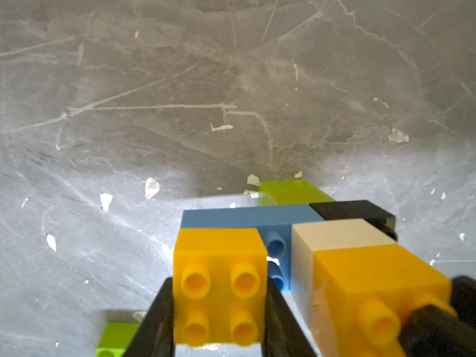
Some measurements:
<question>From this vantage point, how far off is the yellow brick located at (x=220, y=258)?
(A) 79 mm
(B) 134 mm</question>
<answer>A</answer>
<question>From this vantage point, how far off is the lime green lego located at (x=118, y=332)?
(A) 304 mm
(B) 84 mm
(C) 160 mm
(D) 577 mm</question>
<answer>C</answer>
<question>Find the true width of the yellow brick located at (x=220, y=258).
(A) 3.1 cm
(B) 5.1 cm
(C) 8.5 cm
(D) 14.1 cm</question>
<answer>A</answer>
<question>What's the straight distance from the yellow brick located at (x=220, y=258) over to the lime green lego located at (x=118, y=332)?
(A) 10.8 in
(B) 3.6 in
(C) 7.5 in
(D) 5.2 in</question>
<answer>D</answer>
